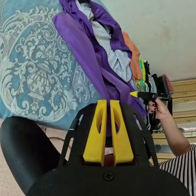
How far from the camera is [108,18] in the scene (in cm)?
46.6

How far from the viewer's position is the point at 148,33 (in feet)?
2.778

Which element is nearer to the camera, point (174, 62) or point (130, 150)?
point (130, 150)

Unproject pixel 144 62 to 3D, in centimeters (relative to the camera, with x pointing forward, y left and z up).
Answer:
(100.9, -54.0, 42.8)

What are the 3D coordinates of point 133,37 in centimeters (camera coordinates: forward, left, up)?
(94.9, -39.1, 71.1)

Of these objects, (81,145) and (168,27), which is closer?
(81,145)

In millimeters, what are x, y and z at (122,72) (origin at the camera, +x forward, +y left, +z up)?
(619, -164, 173)

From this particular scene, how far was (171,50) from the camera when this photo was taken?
0.954 metres

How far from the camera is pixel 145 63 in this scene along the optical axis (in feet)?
3.281

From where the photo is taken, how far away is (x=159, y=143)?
53.70 inches

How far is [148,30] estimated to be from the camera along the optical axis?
0.811 meters

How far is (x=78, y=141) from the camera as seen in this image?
7.3 cm

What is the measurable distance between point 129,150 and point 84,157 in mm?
34

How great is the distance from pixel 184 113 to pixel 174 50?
1.136 meters

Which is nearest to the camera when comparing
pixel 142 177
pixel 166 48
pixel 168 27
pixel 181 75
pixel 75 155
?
pixel 142 177

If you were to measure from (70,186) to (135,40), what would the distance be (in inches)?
50.39

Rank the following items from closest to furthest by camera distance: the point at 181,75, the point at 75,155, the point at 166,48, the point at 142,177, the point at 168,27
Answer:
the point at 142,177 → the point at 75,155 → the point at 168,27 → the point at 166,48 → the point at 181,75

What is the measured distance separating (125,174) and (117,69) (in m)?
0.607

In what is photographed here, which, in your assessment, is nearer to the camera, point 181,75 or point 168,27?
point 168,27

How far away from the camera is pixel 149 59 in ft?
3.924

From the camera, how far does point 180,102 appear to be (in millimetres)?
1348

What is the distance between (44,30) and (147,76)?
0.986 metres

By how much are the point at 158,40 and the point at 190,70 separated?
100.7 centimetres
